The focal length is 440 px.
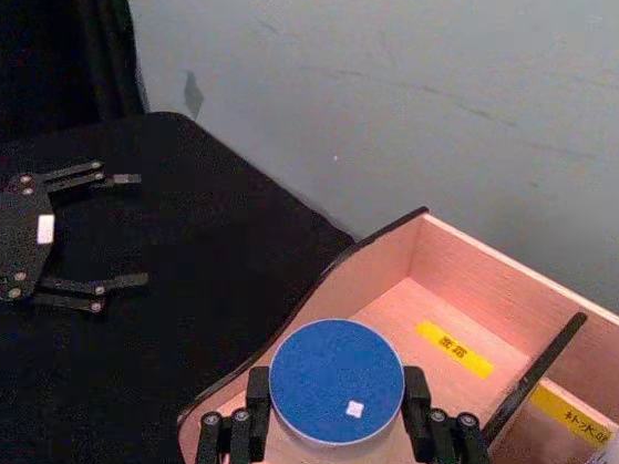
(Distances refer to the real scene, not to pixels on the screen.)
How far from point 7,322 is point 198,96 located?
1.439 feet

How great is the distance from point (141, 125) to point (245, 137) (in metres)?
0.215

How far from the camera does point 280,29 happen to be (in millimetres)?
468

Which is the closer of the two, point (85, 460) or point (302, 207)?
point (85, 460)

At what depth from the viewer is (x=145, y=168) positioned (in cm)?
60.5

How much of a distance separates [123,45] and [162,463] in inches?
30.15

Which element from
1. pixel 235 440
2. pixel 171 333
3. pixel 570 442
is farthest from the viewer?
pixel 171 333

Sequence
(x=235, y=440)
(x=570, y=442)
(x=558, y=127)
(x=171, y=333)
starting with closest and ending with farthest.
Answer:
(x=235, y=440) → (x=570, y=442) → (x=558, y=127) → (x=171, y=333)

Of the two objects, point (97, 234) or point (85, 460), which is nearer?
point (85, 460)

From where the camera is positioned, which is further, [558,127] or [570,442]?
[558,127]

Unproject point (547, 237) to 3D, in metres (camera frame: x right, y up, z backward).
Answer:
(0.172, -0.004, -0.310)

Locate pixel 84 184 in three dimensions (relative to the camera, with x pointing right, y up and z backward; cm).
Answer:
(-14.7, 3.1, -28.6)

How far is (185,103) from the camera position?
743mm

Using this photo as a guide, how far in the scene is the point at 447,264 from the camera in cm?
28.0

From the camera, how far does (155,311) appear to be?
15.43 inches

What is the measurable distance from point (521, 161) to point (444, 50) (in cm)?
9.9

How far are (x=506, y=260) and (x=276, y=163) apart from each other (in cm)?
37.9

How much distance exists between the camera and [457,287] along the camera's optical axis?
0.922 ft

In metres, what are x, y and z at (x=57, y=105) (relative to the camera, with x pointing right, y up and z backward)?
(-0.459, 0.230, -0.801)

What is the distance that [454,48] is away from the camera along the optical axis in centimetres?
31.6

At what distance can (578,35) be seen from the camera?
251 mm

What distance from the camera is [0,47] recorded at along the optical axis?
71.6cm

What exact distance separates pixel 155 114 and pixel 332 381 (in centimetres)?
71.4
